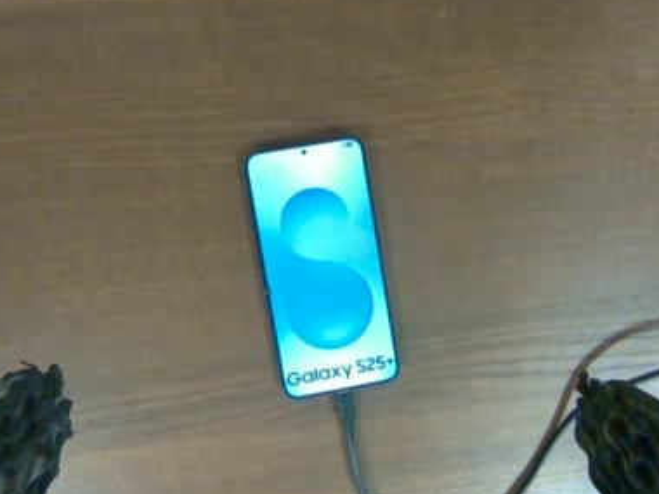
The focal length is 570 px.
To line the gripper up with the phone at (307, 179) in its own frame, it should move 1 inch left and 3 inches down.
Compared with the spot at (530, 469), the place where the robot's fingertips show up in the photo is higher.
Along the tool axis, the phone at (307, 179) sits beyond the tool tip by 10 inches.
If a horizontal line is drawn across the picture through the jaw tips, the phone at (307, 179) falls above it.
